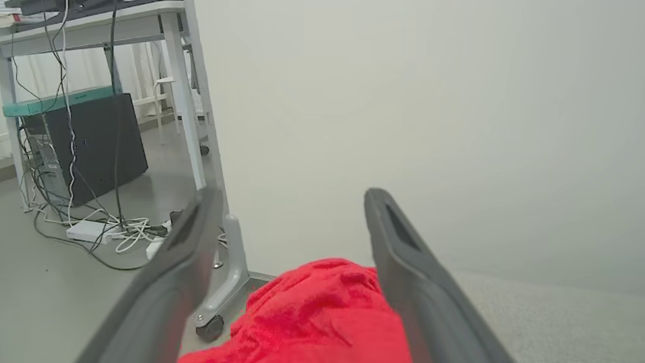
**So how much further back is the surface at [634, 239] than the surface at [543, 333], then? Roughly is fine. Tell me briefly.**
By about 207 mm.

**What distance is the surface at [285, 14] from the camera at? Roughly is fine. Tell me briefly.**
Close to 604 mm.

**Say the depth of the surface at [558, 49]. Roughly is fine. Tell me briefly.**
About 492 mm from the camera.

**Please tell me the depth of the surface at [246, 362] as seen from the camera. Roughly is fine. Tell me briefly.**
Approximately 349 mm.

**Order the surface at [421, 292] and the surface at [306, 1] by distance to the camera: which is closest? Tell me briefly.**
The surface at [421, 292], it seems.

